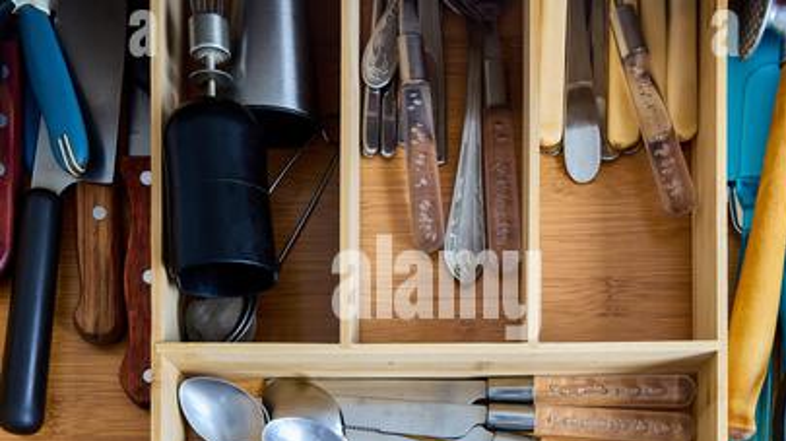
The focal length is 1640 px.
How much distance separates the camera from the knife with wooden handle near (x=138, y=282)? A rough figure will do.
~864 mm
